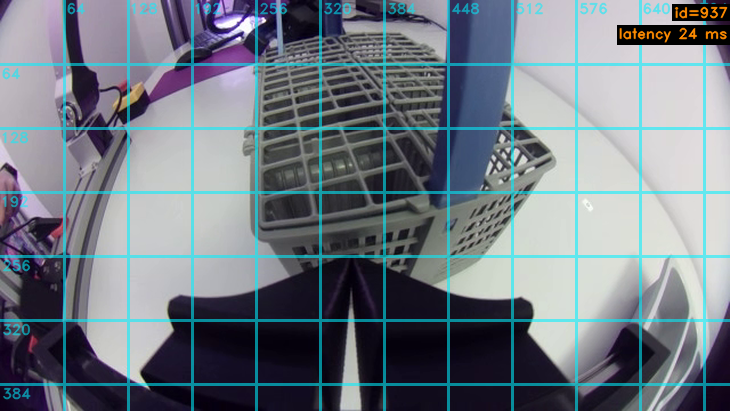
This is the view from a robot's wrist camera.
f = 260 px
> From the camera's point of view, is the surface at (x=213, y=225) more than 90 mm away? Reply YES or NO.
YES
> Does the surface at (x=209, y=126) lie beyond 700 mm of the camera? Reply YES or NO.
NO
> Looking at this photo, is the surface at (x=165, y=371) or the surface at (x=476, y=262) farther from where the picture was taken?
the surface at (x=476, y=262)
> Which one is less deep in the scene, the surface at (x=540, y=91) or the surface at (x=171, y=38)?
the surface at (x=540, y=91)
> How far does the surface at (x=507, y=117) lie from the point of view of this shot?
128 mm
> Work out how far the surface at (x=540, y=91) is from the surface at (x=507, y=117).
468 mm
